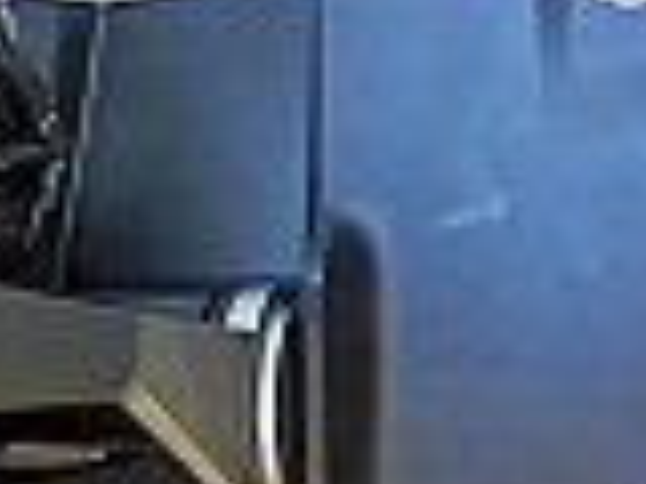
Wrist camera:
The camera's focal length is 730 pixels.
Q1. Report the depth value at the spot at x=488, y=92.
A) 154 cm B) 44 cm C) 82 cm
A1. B) 44 cm

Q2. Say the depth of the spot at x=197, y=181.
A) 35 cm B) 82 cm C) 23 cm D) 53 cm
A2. D) 53 cm

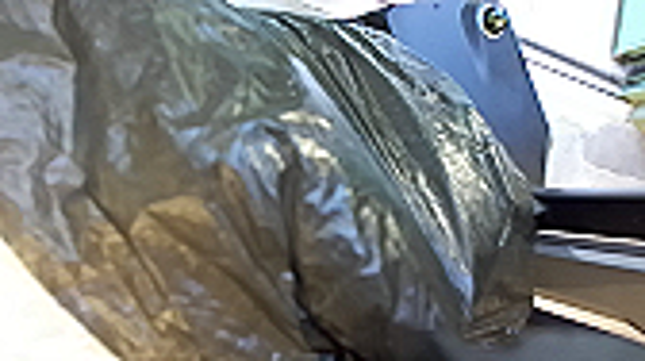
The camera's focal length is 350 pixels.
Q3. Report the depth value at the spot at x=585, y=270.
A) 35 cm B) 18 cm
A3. B) 18 cm

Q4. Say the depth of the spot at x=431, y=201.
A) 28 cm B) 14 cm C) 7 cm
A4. B) 14 cm

